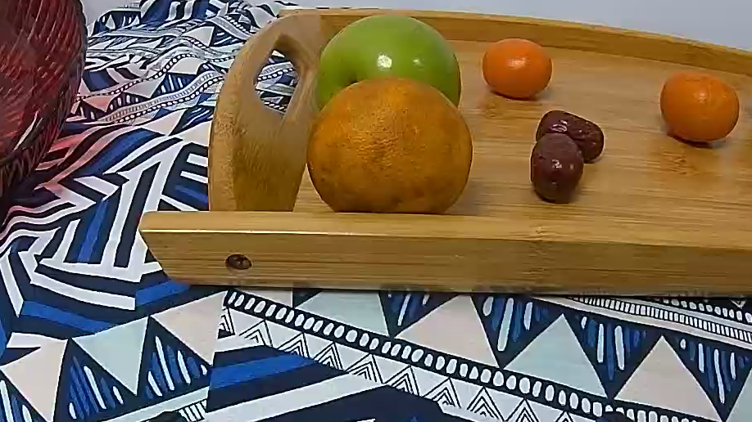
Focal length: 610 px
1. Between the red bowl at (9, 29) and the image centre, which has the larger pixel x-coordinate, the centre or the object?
The centre.
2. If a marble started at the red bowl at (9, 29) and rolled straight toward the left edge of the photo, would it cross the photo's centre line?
No.
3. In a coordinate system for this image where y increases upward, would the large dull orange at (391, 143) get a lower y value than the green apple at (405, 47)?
Yes.
